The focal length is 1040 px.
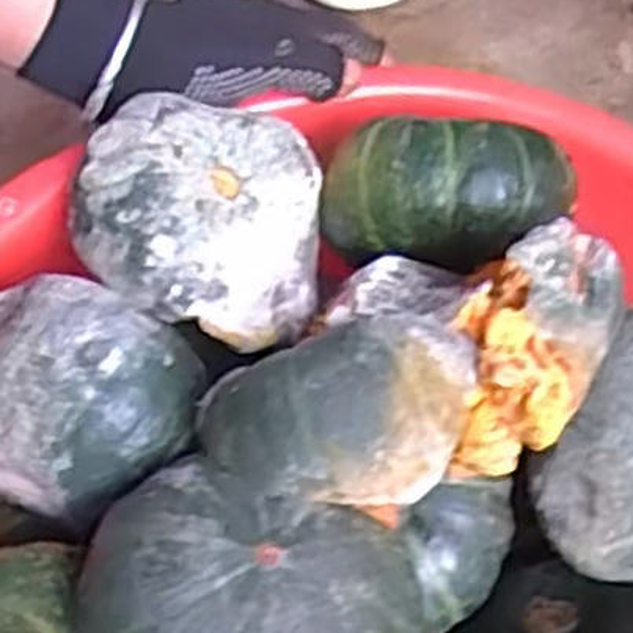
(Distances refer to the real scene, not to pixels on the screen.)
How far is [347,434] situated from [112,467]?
8.5cm

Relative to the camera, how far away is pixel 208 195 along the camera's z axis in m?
0.385

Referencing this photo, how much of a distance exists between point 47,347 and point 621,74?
0.498 metres

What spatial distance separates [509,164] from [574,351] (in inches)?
3.93

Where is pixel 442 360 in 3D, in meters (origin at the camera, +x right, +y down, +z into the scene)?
(0.039, 0.014, 0.326)

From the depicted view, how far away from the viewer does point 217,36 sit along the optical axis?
1.387 ft

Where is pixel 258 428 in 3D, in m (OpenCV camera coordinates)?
(-0.017, 0.033, 0.315)

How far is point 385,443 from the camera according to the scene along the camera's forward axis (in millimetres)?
310

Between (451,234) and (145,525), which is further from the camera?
(451,234)

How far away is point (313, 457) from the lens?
0.309 m

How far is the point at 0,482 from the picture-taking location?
1.231 ft

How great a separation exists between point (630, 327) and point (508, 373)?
0.067m

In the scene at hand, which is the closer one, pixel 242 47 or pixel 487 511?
pixel 487 511

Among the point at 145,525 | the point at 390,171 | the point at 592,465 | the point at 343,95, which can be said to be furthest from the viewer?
the point at 343,95

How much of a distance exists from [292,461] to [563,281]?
0.361ft

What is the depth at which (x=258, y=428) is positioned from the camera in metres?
0.315

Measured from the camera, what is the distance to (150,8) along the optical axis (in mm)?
433

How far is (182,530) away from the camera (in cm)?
30.9

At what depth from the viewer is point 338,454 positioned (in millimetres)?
308

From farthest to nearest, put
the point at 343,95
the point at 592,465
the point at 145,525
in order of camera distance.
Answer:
1. the point at 343,95
2. the point at 592,465
3. the point at 145,525

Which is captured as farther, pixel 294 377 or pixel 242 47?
pixel 242 47

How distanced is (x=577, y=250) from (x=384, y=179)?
86 millimetres

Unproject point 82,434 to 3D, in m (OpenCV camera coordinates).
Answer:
(-0.075, 0.038, 0.339)
